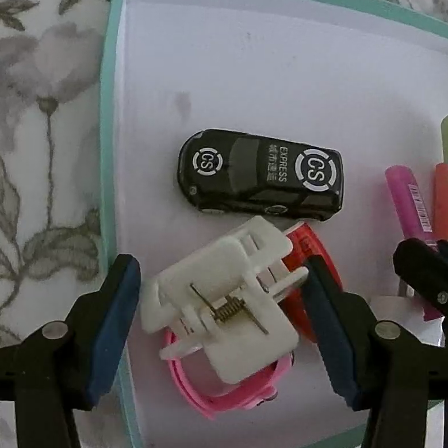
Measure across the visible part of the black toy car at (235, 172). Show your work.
Physical span ≈ 6.9 cm
Endpoints: (176, 166), (343, 184)
Span in the image = sqrt((343 - 176)^2 + (184 - 166)^2) = 168 px
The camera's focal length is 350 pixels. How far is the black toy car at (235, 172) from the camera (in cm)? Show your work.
Distance from the camera = focal length * physical span / span in the image = 350 * 6.9 / 168 = 14.4 cm
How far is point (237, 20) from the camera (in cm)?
18.0
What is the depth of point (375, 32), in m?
0.206
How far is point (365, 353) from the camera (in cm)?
7.0
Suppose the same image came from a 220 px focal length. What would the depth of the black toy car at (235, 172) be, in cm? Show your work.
Distance from the camera = focal length * physical span / span in the image = 220 * 6.9 / 168 = 9.0 cm
